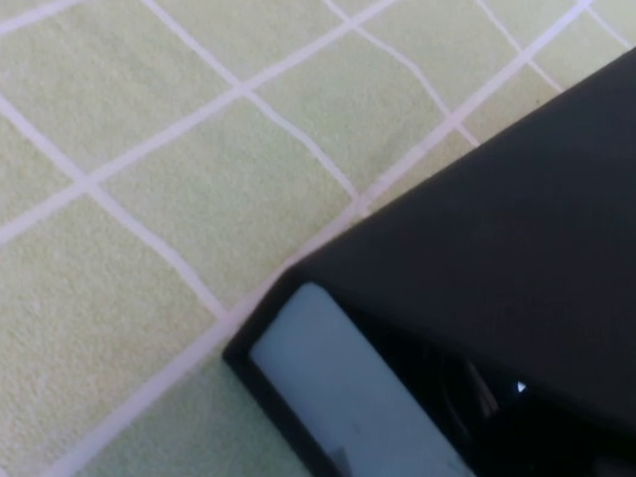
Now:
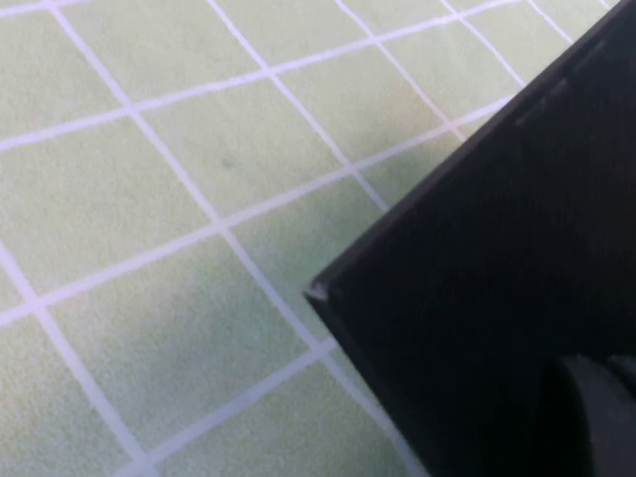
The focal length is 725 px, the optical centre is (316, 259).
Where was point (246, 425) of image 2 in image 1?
out of view
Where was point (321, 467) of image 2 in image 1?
[89, 306]
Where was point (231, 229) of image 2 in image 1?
out of view
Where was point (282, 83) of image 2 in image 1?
out of view
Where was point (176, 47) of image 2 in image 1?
out of view
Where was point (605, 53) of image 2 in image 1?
out of view
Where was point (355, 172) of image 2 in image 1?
out of view
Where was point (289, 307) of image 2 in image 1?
[46, 137]
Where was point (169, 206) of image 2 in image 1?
out of view
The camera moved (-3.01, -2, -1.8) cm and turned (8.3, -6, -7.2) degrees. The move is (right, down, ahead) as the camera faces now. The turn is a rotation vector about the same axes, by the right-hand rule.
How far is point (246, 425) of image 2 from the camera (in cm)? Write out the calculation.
In image 1: out of view, so can't triangulate
Depth ~ 15.2 cm
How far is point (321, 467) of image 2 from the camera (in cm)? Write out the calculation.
In image 1: (89, 306)
Lens distortion: small
Corrected for the turn = (89, 306) rotated by (-8.3, 6, 7.2) degrees = (156, 386)
Parallax in x = 156 - 321 = -165 px
Pixels from centre = 156 - 316 = -160 px
Depth = (focal length * move right - pixels from centre * move ahead) / parallax = (725 * (-3.01) - (-160) * (-1.8)) / (-165) = (-2182.25 - 288) / (-165) = -2470.25 / (-165) = 15.0 cm
